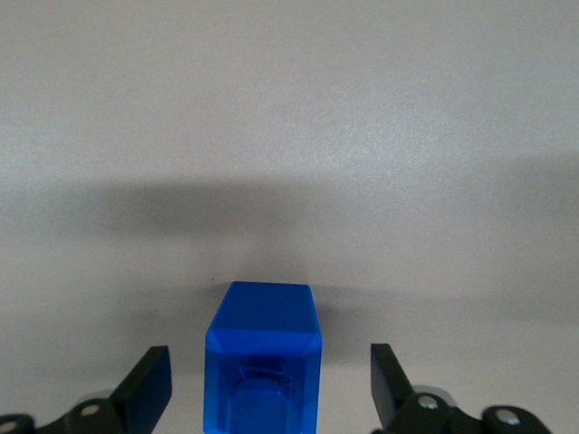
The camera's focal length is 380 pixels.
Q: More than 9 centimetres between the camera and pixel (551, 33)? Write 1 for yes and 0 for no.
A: 1
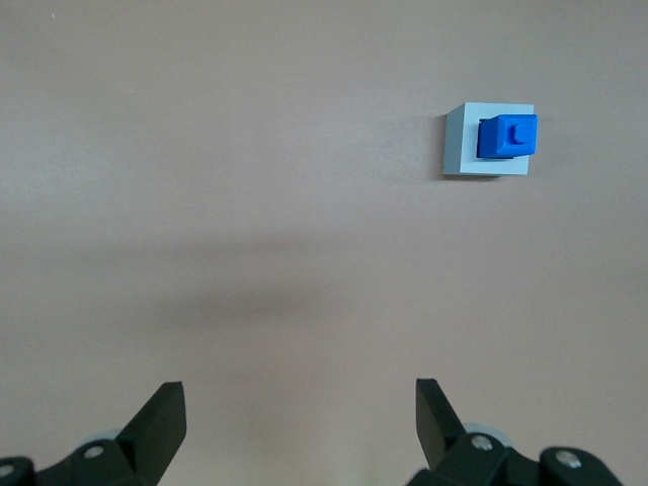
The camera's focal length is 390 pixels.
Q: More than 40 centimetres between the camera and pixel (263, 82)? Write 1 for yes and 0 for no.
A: 1
